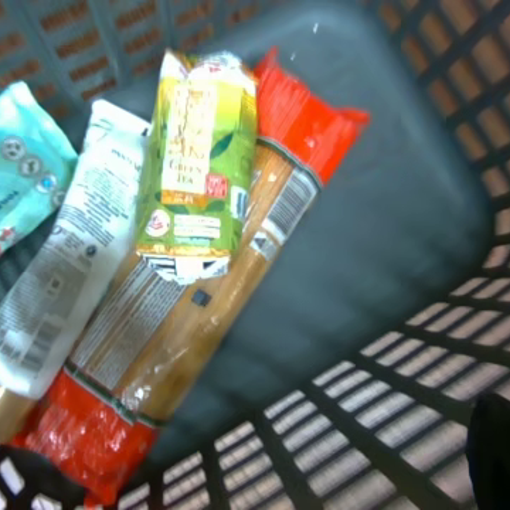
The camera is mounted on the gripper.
- Of the two sideways gaps around the basket at (476, 259), is the gap to the left border the smaller one?
= no
- A card covers exactly one half of the image, right or left. Which half must it be if the part of the basket at (476, 259) is hidden?
= right
